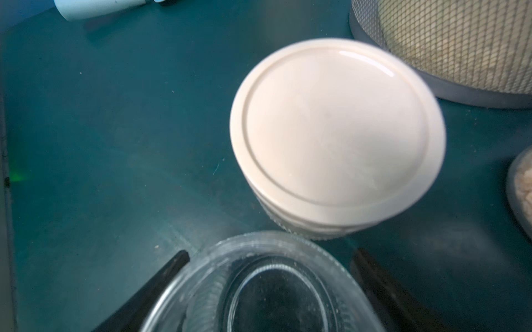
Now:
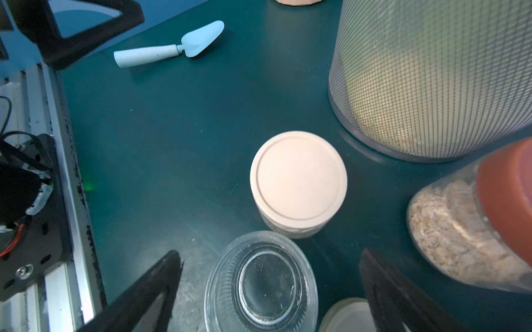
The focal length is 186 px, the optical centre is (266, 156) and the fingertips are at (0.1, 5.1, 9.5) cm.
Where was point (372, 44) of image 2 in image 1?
out of view
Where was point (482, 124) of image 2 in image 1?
out of view
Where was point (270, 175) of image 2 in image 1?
[270, 125]
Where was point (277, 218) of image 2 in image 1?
[290, 207]
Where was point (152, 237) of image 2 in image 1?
[95, 245]
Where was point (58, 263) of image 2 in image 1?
out of view
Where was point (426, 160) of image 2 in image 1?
[522, 102]
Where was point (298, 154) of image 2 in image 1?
[320, 81]
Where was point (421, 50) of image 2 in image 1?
out of view
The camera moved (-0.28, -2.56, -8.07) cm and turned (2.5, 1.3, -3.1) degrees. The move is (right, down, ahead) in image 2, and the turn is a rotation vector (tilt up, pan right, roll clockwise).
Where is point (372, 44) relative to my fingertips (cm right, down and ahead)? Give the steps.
Same point in image 1: out of view, so can't triangulate
Depth ≈ 17.9 cm
Right of the camera ≈ 10.2 cm
Down from the camera ≈ -10.0 cm
Offset = (right, down, depth) − fingertips = (10.2, -10.0, 17.9) − (0.1, 5.1, 9.5) = (10.1, -15.1, 8.4) cm
If I closed now, would that point be between the fingertips? no
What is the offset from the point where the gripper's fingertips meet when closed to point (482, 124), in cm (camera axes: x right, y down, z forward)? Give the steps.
Same point in image 1: out of view, so can't triangulate
Depth ≈ 16.5 cm
Right of the camera ≈ 19.2 cm
Down from the camera ≈ -2.5 cm
Offset = (right, down, depth) − fingertips = (19.2, -2.5, 16.5) − (0.1, 5.1, 9.5) = (19.1, -7.6, 7.0) cm
If I closed now, would that point be between the fingertips? no
